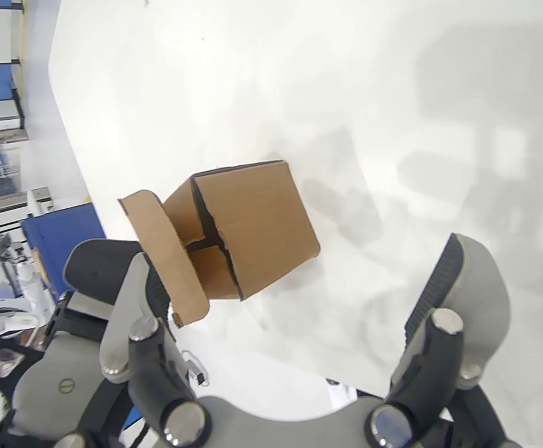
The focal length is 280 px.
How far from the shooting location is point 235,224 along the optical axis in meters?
0.17

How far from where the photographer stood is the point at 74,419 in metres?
0.16

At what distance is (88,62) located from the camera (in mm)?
459

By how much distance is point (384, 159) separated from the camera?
16.6 cm

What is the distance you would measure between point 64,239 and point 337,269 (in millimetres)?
1332

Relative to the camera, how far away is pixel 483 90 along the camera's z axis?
0.12 metres

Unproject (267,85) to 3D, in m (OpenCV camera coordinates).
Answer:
(-0.001, -0.104, 0.214)

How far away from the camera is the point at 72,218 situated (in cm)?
120.6

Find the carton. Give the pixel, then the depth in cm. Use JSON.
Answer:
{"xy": [252, 220], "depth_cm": 17.8}

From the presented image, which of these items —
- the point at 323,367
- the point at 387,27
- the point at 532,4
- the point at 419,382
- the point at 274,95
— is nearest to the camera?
the point at 419,382

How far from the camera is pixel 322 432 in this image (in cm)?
5.4

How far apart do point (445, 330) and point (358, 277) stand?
0.13 metres

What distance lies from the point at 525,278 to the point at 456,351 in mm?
103

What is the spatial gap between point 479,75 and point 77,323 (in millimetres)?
257

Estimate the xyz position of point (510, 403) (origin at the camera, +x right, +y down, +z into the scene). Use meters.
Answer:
(0.144, 0.108, 0.149)

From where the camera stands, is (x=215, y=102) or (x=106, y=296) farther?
(x=215, y=102)

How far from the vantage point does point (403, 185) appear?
162mm

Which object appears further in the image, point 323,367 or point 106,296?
point 323,367
